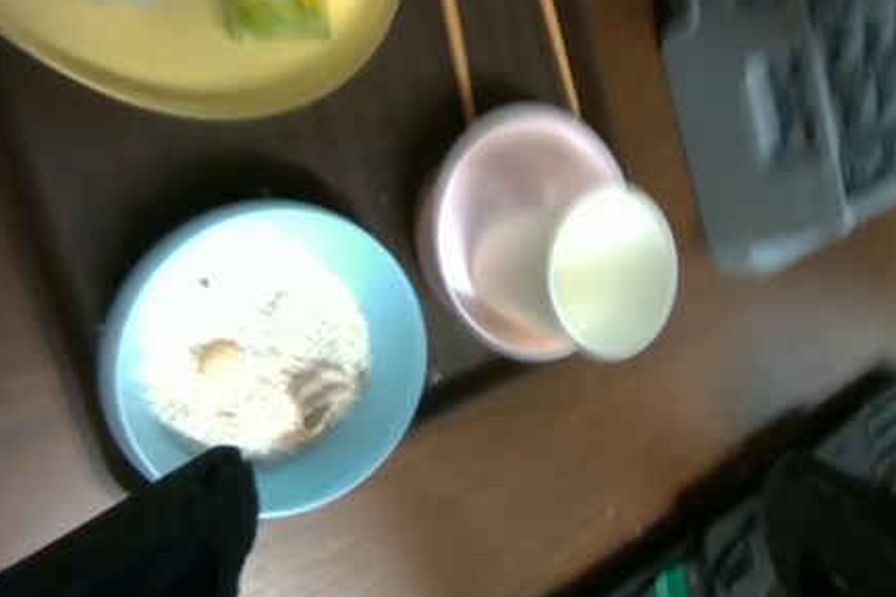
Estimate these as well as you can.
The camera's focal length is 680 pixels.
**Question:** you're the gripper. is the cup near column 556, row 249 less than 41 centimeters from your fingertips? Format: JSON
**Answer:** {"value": true}

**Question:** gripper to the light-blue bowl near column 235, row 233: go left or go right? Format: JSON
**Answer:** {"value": "left"}

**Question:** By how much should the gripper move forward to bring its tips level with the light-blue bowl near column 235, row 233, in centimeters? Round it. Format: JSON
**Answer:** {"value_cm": 18}

